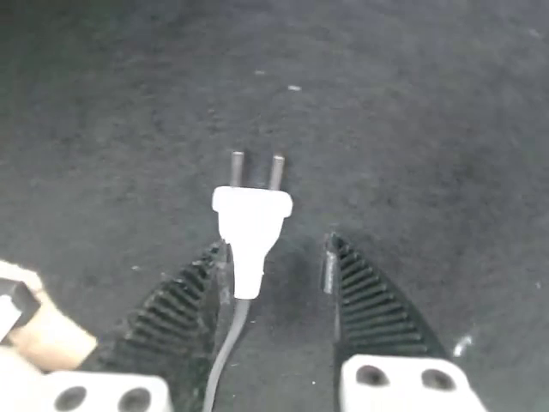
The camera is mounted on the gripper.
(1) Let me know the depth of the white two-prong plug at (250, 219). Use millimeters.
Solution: 123 mm from the camera.
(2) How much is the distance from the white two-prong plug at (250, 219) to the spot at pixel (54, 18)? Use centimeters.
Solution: Roughly 7.9 cm in a straight line.
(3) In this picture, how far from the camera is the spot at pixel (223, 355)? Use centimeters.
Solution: That's 16.5 cm.
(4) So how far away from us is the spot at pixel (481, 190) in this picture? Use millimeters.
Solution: The spot at pixel (481, 190) sits about 133 mm away.
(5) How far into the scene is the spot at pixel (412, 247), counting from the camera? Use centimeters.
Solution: The depth is 14.3 cm.
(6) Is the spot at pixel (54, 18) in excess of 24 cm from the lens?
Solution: No.
